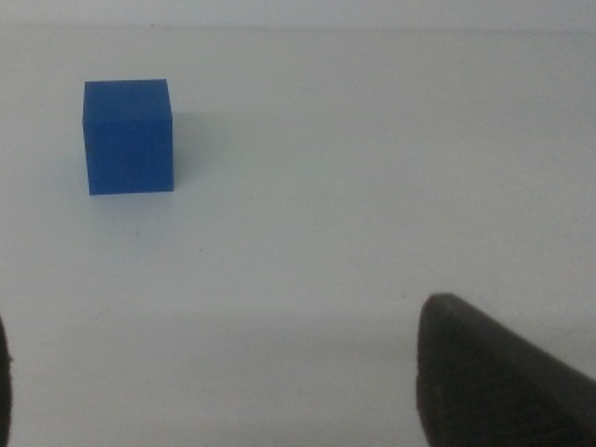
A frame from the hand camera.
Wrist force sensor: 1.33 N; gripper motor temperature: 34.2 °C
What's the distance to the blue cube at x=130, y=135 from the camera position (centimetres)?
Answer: 37.9
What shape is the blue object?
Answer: The blue object is shaped like a cube.
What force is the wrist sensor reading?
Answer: The wrist force sensor is reading 1.33 N.
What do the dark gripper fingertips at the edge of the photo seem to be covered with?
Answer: Dark fabric or rubber
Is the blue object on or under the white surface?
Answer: On
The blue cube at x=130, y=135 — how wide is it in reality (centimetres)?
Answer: 4.9
